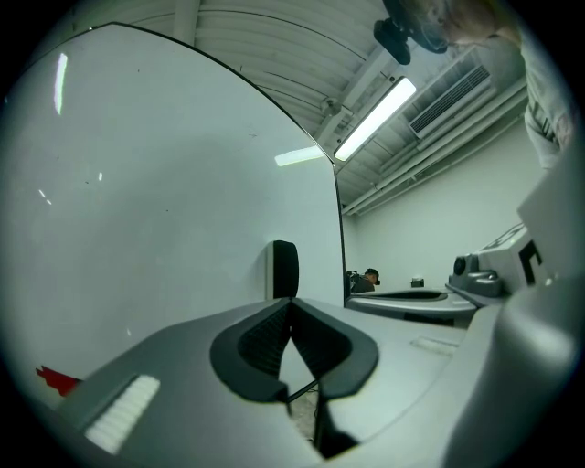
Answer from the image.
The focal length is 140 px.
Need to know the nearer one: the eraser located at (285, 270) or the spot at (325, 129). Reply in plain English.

Between the eraser located at (285, 270) and the spot at (325, 129), the one more in the foreground is the eraser located at (285, 270).

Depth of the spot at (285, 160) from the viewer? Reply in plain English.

From the viewpoint of this photo, the spot at (285, 160) is 337 mm away.

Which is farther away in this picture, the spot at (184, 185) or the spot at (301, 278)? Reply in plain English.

Comparing how far the spot at (184, 185) and the spot at (301, 278) are from the camera, the farther is the spot at (301, 278).

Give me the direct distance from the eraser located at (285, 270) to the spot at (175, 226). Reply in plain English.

The distance from the eraser located at (285, 270) to the spot at (175, 226) is 174 mm.

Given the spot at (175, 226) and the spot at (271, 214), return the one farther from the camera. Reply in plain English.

Measured from the camera, the farther of the spot at (175, 226) and the spot at (271, 214) is the spot at (271, 214).

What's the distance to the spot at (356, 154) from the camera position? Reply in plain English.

The spot at (356, 154) has a depth from the camera of 1588 mm.

